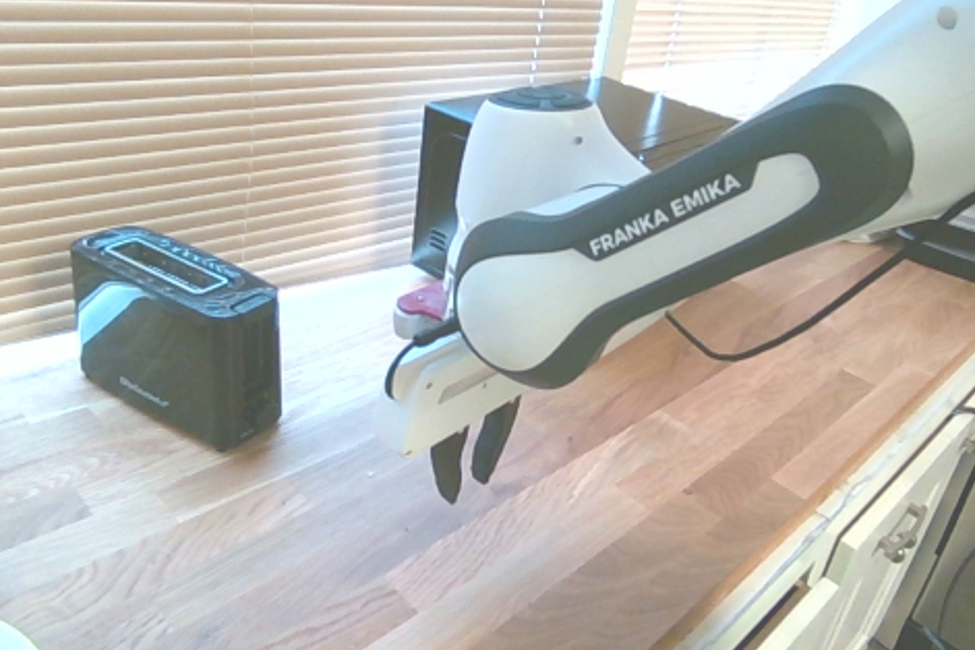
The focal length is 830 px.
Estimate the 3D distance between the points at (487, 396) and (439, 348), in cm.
7.3
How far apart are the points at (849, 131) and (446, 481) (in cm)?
45.0
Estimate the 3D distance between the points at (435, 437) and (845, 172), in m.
0.36
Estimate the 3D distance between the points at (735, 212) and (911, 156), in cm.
7.4
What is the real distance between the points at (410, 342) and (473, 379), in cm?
7.4
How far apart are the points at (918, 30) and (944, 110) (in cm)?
3.7
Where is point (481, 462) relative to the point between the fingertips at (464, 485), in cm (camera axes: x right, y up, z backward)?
1.4, 1.8, -0.4
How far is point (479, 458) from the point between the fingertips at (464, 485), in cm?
2.5
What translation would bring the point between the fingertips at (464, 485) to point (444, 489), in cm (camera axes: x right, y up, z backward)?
-1.4, 0.3, 2.6
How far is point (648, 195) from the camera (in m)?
0.39
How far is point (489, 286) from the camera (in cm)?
43.4
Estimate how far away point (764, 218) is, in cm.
36.2
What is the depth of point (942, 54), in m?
0.34
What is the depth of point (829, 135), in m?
0.34
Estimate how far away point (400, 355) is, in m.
0.54
